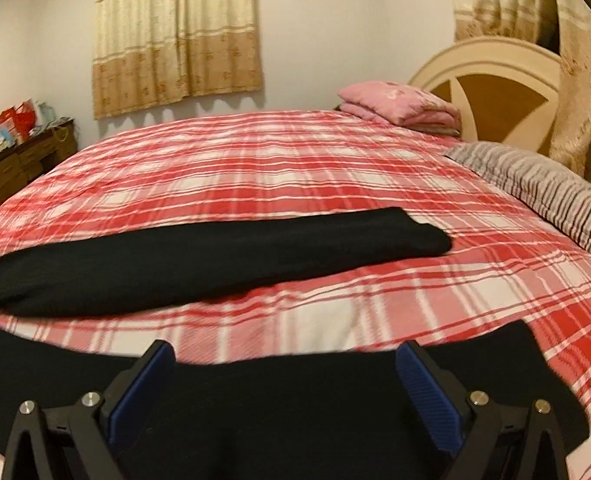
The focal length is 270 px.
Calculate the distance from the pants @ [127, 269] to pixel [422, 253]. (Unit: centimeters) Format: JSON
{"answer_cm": 30.1}
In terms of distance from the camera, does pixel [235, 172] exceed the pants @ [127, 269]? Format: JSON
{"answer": true}
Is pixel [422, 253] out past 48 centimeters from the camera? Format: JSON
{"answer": false}
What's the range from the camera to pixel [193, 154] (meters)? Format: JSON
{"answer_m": 0.620}
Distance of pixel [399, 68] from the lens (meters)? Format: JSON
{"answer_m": 1.562}
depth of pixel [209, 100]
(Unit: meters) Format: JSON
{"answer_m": 2.110}
